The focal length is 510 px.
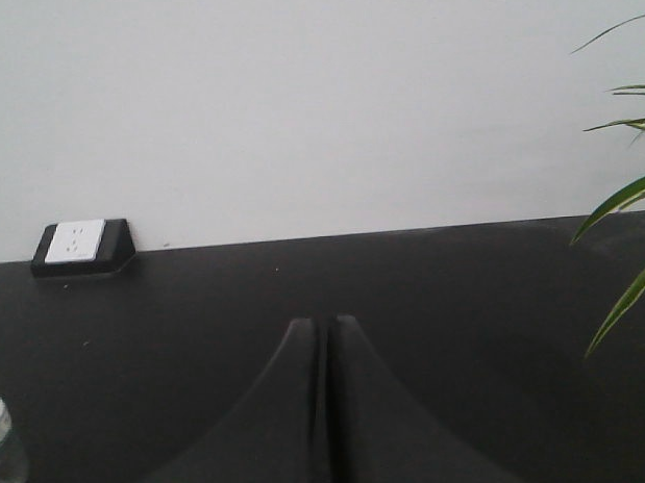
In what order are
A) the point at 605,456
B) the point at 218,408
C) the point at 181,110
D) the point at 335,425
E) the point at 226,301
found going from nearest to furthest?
1. the point at 335,425
2. the point at 605,456
3. the point at 218,408
4. the point at 226,301
5. the point at 181,110

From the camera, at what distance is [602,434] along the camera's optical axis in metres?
0.45

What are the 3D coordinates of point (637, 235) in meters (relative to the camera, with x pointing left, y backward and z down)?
(-0.496, -0.820, -0.009)

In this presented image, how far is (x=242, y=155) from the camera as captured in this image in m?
0.89

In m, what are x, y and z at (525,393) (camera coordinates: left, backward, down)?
(-0.196, -0.507, 0.148)

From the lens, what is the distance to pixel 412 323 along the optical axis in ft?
2.09

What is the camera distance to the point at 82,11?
2.591 feet

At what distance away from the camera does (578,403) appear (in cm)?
49.0

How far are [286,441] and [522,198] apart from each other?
3.012 feet

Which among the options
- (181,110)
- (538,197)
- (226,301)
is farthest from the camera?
(538,197)

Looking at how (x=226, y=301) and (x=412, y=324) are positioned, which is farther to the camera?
(x=226, y=301)

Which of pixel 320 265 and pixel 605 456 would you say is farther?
pixel 320 265

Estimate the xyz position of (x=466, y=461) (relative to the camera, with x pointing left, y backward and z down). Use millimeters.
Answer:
(-19, -68, 29)

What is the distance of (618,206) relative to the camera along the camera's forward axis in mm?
530

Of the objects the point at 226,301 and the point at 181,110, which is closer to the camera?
the point at 226,301

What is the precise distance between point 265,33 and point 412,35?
22.8 cm

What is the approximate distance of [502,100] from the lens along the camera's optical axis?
0.84 meters

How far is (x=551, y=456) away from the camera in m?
0.44

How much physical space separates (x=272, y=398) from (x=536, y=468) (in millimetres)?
415

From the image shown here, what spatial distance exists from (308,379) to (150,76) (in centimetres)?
84.3

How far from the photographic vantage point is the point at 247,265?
841 mm

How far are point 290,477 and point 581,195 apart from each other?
97.1 cm

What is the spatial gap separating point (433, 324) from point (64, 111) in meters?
0.69
